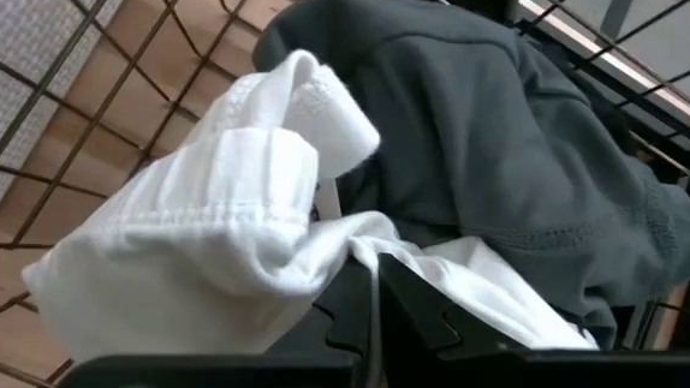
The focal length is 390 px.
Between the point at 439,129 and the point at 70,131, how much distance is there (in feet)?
0.494

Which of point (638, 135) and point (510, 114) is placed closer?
point (510, 114)

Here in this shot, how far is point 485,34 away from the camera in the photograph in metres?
0.130

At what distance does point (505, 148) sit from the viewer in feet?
0.400

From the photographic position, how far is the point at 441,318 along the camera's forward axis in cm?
6.7

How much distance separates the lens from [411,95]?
12.2 cm

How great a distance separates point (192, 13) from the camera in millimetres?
176

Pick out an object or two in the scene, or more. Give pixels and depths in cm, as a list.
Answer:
- smaller white cloth [212,237]: 8.3 cm
- dark grey cloth [511,142]: 12.3 cm

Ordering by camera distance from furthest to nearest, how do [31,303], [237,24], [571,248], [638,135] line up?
[638,135] > [237,24] > [31,303] > [571,248]

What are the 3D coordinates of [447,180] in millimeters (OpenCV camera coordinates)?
(33, -4, 124)

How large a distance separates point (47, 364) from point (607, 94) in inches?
11.63

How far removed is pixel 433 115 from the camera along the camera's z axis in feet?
0.403

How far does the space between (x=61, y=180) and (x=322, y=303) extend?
14.5cm

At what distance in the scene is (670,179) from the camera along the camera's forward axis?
0.730ft

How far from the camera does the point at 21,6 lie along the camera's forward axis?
144 mm

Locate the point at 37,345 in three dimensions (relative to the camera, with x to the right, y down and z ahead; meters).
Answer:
(-0.122, 0.060, 0.149)

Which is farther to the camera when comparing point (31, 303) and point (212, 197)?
point (31, 303)

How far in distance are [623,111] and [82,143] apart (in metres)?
0.272
